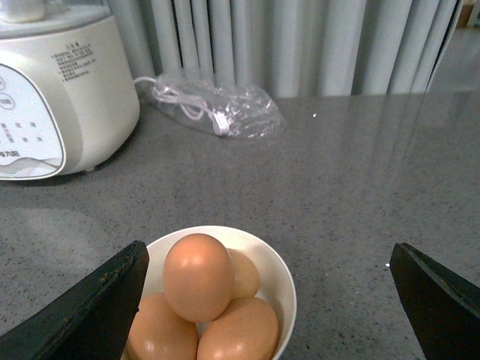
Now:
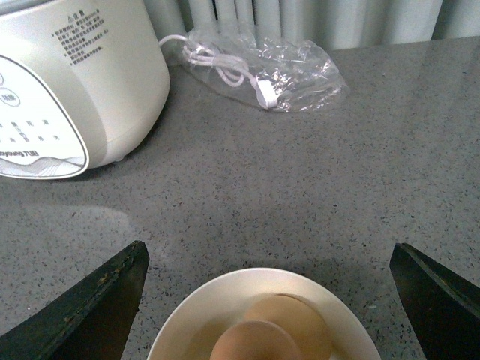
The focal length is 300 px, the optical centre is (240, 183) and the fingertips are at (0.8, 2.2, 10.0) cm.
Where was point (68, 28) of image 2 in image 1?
[65, 53]
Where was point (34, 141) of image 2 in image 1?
[18, 142]
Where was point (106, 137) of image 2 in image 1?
[83, 144]
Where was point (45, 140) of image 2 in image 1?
[29, 141]
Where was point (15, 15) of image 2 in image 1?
[24, 39]
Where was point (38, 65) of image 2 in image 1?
[37, 77]
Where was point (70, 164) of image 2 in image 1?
[46, 165]
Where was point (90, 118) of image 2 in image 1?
[72, 125]
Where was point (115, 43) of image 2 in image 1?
[100, 70]
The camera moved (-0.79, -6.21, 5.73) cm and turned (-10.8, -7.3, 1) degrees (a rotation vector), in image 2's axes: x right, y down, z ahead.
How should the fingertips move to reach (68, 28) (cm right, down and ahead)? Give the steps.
Same point in image 1: (65, 53)
Lens distortion: small
With the camera's turn undone = (65, 53) rotated by (10.8, 7.3, -1) degrees = (95, -6)
Parallax in y = -6 − 28 = -34 px
Pixels from centre = -6 − 183 = -189 px
Depth = (focal length × move down − pixels from centre × move ahead) ÷ parallax = (300 × (-6.21) − (-189) × 5.73) ÷ (-34) = (-1863 − (-1082.97)) ÷ (-34) = -780.03 ÷ (-34) = 22.9 cm
Right of the camera ≈ -13.3 cm
Down from the camera ≈ -12.1 cm
From the fingertips = (right, down, depth) − fingertips = (-13.3, -12.1, 22.9) − (0.8, 2.2, 10.0) = (-14.1, -14.3, 12.9) cm
Between the fingers? no
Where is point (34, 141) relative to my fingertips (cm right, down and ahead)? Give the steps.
Same point in image 1: (18, 142)
Lens distortion: small
With the camera's turn undone = (18, 142) rotated by (10.8, 7.3, -1) degrees = (64, 92)
Parallax in y = 92 − 141 = -49 px
Pixels from centre = 92 − 183 = -91 px
Depth = (focal length × move down − pixels from centre × move ahead) ÷ parallax = (300 × (-6.21) − (-91) × 5.73) ÷ (-49) = (-1863 − (-521.43)) ÷ (-49) = -1341.57 ÷ (-49) = 27.4 cm
Right of the camera ≈ -19.2 cm
Down from the camera ≈ -3.9 cm
From the fingertips = (right, down, depth) − fingertips = (-19.2, -3.9, 27.4) − (0.8, 2.2, 10.0) = (-20.0, -6.1, 17.4) cm
Between the fingers? no
